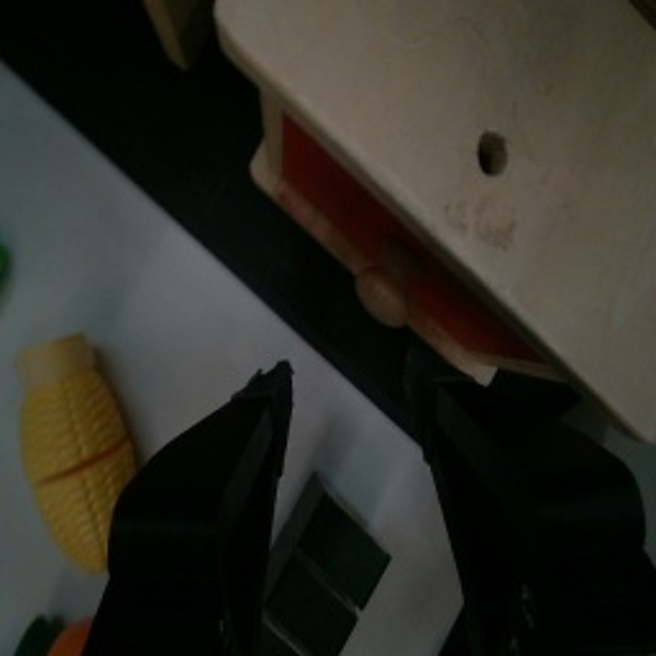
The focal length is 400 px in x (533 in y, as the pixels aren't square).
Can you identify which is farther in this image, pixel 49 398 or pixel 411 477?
pixel 411 477

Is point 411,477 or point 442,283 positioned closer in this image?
point 442,283

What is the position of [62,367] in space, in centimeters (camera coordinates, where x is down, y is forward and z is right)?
(1.3, 16.4, -11.0)

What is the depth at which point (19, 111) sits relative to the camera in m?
0.193

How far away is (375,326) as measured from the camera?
0.697 feet

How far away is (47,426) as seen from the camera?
0.518 ft

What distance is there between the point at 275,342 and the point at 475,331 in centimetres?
9.6

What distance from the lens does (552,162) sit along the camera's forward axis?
109 mm

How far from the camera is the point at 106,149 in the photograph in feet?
0.647

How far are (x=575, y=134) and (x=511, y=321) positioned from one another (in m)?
0.042

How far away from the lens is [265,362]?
0.204 meters

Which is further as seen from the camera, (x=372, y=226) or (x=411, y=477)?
(x=411, y=477)

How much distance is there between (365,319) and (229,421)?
0.122m

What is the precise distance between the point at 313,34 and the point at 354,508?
0.166 meters

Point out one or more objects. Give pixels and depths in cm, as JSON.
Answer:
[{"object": "small round wooden handle", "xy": [385, 301], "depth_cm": 15.1}]

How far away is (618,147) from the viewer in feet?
0.364

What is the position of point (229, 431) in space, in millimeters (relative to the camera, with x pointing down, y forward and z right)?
(19, 95, -24)

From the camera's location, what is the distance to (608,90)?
110mm
